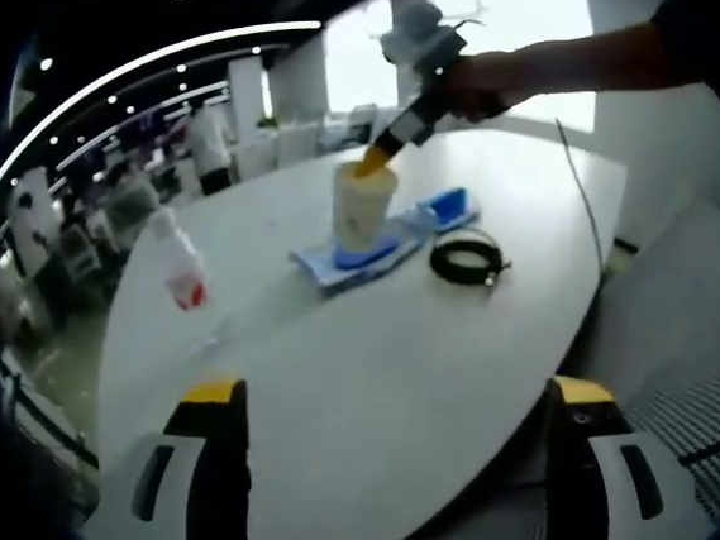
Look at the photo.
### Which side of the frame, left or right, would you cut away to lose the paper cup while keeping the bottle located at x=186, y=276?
right

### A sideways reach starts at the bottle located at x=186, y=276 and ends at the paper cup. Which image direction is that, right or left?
right

